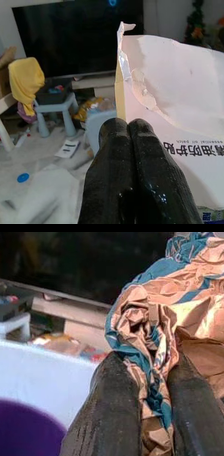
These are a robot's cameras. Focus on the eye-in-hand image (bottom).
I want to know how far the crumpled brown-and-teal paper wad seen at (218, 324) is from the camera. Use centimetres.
10.6

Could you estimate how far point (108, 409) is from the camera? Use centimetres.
6.1

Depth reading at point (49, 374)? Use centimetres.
61.2

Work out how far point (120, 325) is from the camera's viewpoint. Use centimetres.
8.3

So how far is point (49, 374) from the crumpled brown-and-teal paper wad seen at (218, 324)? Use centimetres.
53.6

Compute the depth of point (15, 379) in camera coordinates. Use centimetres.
62.0

